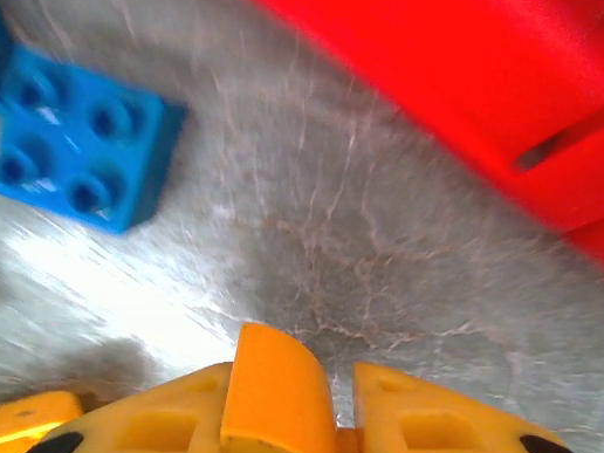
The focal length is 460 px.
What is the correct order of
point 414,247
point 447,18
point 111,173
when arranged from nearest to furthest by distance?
point 447,18, point 111,173, point 414,247

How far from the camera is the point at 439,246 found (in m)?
0.116

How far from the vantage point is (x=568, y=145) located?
0.235ft

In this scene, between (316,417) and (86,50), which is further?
(86,50)

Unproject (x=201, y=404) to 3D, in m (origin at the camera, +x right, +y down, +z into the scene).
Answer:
(-0.016, 0.028, 0.073)

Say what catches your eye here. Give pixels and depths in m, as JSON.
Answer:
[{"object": "orange-yellow lego", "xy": [276, 404], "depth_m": 0.070}, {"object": "blue brick", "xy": [86, 152], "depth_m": 0.095}, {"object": "red bin wall", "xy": [447, 40], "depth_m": 0.069}]

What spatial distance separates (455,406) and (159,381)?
8.4cm

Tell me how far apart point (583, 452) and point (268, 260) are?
101 mm

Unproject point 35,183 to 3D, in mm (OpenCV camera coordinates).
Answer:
(-57, -9, 96)

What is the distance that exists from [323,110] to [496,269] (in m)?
0.059

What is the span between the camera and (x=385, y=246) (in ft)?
0.382

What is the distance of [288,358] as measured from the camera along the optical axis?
0.084 metres

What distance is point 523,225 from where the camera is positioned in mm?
114

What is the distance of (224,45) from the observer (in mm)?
108

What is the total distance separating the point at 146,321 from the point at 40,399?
33 mm

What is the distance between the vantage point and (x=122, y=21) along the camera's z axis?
10.8cm

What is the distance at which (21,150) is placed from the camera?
93 millimetres
